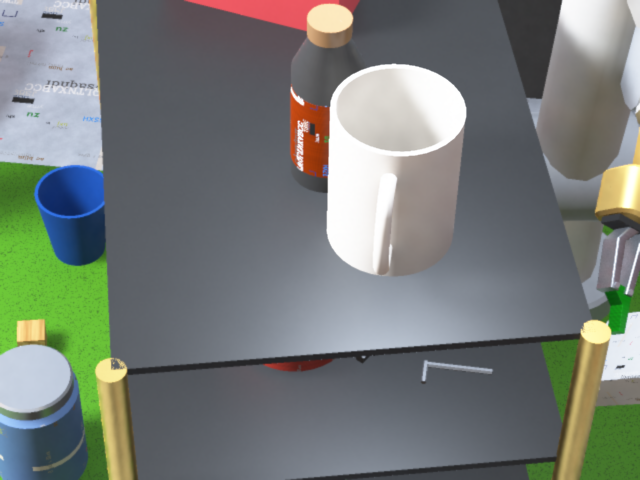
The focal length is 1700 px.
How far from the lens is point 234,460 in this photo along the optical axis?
120.7cm

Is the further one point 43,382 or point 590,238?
point 590,238

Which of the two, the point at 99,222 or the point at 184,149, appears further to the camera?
the point at 99,222

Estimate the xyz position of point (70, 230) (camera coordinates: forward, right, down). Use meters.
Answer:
(1.659, -0.243, -0.009)

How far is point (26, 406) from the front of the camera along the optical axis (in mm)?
1429

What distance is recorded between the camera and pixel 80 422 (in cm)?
148.7

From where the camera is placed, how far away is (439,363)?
1266mm

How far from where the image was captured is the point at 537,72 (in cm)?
317.7

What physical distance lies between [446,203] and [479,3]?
11.25 inches

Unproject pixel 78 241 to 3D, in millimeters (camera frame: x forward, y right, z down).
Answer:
(1675, -237, 1)

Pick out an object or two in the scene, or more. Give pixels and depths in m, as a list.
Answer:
- bottle (317, 90): 1.133 m
- hex key (450, 367): 1.264 m

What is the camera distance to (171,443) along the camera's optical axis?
3.990 feet

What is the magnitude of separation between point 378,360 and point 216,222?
0.180m

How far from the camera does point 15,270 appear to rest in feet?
5.587

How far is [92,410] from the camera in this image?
62.35 inches

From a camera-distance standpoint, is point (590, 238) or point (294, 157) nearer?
point (294, 157)

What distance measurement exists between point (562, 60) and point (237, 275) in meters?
0.421

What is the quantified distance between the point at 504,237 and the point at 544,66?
2037mm
